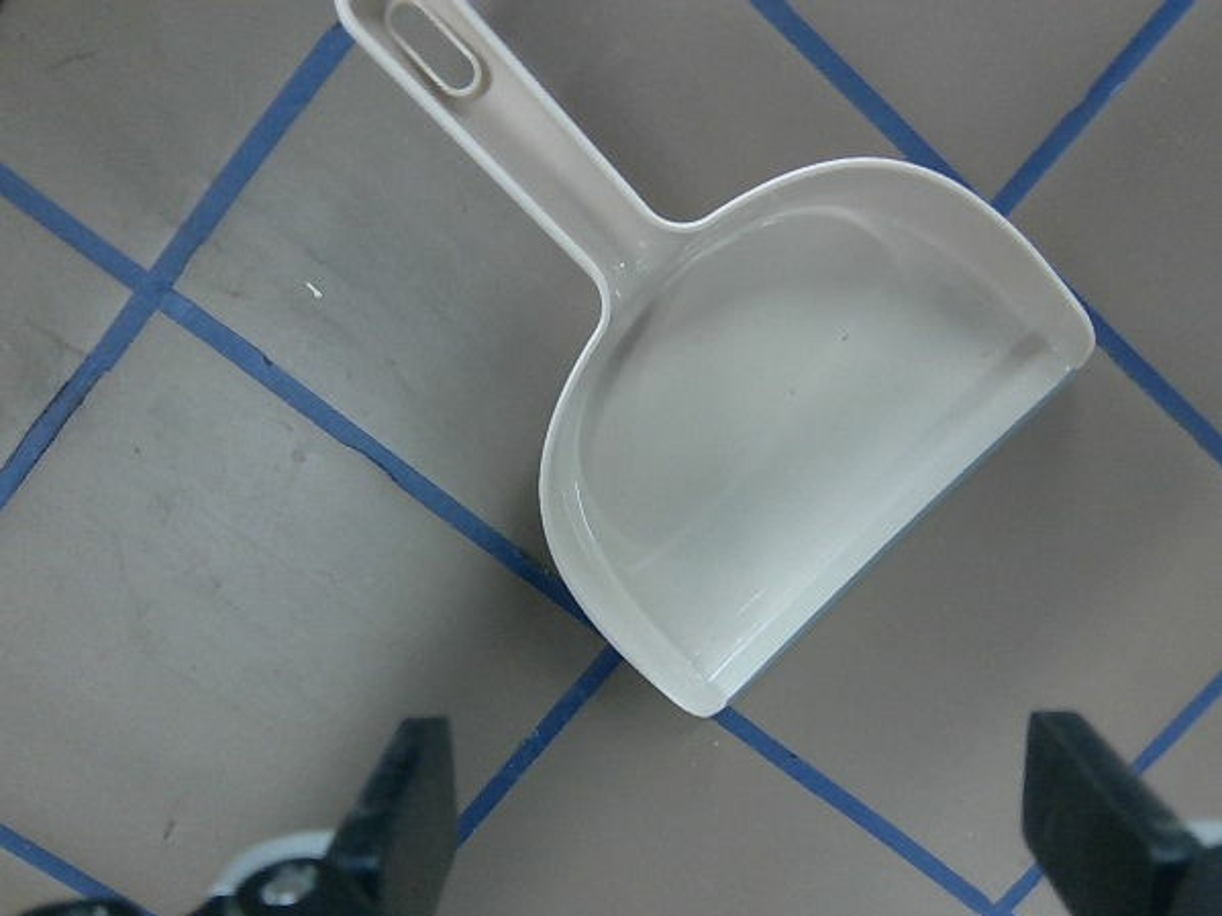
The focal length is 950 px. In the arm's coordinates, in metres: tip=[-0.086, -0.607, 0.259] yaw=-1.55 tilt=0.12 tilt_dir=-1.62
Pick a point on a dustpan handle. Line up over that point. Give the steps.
Dustpan handle: pixel (496, 111)
Going straight down, the gripper lands at: (637, 454)
Gap right in the image ~ -0.047 m
Gap up in the image ~ 0.129 m
Image right, in the arm's axes = (cos(yaw), sin(yaw)) = (cos(-1.55), sin(-1.55)) = (0.021, -1.000)
Image up, in the arm's axes = (-sin(yaw), cos(yaw)) = (1.000, 0.021)
Move = gap right * image right + gap up * image up = -0.047 * (0.021, -1.000) + 0.129 * (1.000, 0.021) = (0.128, 0.050) m
Target = tip + move = (-0.086, -0.607) + (0.128, 0.050) = (0.042, -0.557) m
Distance to move = sqrt(0.128**2 + 0.050**2) = 0.137 m
Lined up already (within 0.02 m)? 0.137 >= 0.02, so no
